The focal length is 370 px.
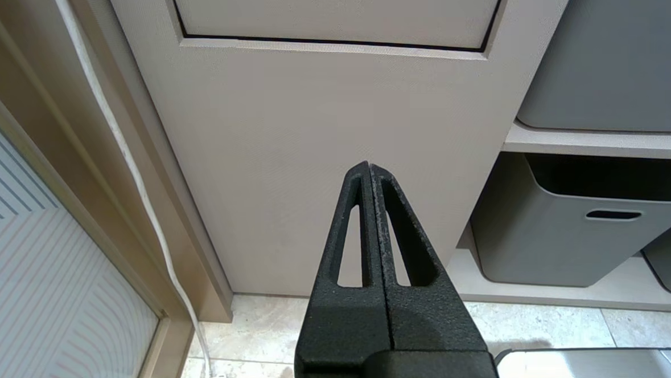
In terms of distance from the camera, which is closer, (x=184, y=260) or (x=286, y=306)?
(x=184, y=260)

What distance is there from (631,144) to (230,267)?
2.149 ft

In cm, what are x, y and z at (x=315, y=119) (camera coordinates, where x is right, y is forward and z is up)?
(-2.4, 43.3, 8.1)

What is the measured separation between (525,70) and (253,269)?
1.831 ft

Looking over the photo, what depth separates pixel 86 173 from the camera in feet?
1.38

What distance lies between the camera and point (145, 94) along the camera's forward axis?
410 millimetres

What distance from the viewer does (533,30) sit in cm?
34.5

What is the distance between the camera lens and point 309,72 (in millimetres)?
386

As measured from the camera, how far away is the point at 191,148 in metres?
0.47

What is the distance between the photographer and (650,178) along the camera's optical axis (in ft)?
2.14

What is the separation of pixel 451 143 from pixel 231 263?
457 millimetres

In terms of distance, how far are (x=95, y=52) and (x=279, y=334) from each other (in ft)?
2.00

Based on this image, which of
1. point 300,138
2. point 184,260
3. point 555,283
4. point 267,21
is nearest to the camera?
point 267,21

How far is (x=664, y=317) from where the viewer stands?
0.79m

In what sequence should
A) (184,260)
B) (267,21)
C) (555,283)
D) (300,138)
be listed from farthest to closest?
1. (555,283)
2. (184,260)
3. (300,138)
4. (267,21)

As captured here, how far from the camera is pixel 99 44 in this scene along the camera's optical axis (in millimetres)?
327

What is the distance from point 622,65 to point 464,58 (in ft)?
0.60

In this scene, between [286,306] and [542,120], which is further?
[286,306]

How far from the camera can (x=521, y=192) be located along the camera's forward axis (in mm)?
615

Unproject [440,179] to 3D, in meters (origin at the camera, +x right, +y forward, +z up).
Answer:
(0.140, 0.500, 0.013)

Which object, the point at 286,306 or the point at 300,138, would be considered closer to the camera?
the point at 300,138

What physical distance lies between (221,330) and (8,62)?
1.982 ft

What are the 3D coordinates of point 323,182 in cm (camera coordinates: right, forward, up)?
(-1.7, 51.5, 1.0)
